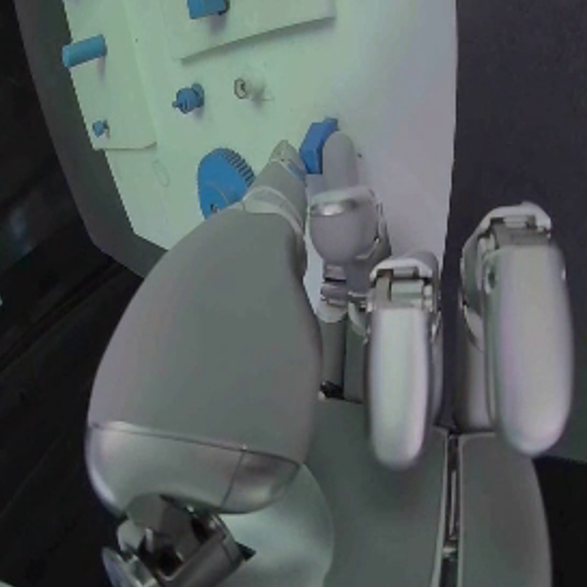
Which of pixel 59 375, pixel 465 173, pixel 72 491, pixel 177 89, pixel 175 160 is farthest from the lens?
pixel 59 375

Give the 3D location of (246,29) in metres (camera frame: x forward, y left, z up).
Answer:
(0.123, 0.025, 0.108)

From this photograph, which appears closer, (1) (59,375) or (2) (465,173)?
(2) (465,173)

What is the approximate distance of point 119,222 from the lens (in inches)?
16.28

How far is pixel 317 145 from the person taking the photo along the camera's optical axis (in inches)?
4.85

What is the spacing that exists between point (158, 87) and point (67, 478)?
73.9 centimetres

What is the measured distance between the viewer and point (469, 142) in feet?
0.347

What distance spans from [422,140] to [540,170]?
5.6cm

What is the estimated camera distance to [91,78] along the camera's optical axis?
0.225m

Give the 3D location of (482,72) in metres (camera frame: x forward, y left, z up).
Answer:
(0.087, -0.077, 0.067)

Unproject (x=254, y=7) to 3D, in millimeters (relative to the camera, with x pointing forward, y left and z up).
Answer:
(114, 20, 111)

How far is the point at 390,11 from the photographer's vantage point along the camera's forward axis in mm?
93

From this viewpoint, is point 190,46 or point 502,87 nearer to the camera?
point 502,87

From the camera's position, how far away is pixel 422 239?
0.467ft

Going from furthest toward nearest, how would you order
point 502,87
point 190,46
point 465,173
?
point 190,46
point 465,173
point 502,87

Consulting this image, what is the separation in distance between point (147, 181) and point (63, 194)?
1.059 metres

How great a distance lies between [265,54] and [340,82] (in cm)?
4.6

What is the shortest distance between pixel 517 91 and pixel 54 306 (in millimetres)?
1400

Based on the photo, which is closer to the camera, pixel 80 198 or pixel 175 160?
pixel 175 160

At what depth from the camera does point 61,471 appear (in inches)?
21.55

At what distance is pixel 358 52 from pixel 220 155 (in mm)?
109

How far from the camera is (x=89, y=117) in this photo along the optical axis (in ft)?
0.878

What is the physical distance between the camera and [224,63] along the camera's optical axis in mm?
151
